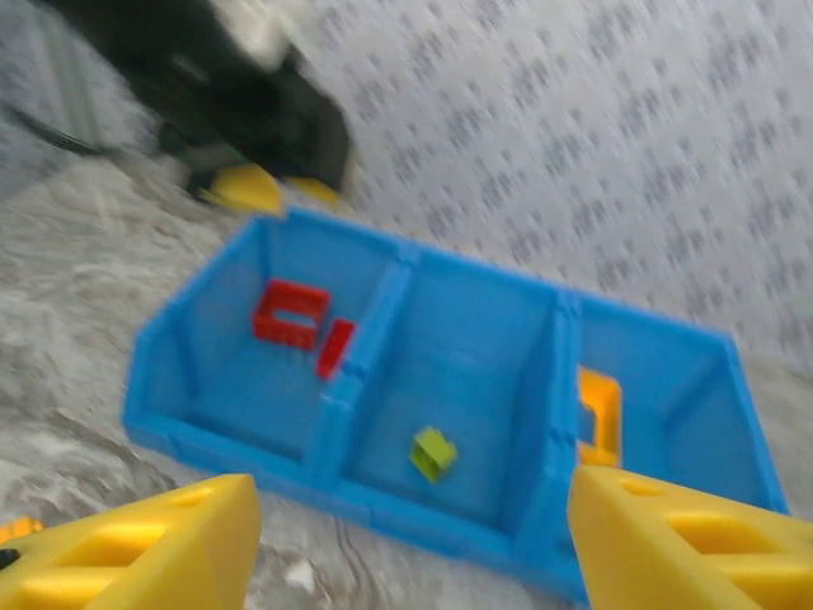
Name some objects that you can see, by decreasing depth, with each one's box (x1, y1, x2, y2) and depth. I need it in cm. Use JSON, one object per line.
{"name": "red plastic block", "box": [253, 280, 330, 349], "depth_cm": 51.7}
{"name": "red plastic block", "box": [316, 319, 354, 379], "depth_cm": 49.4}
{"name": "orange plastic block", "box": [579, 369, 621, 466], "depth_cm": 49.0}
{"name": "blue plastic bin", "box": [123, 210, 786, 601], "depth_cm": 46.3}
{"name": "green block", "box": [410, 427, 457, 484], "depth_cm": 40.0}

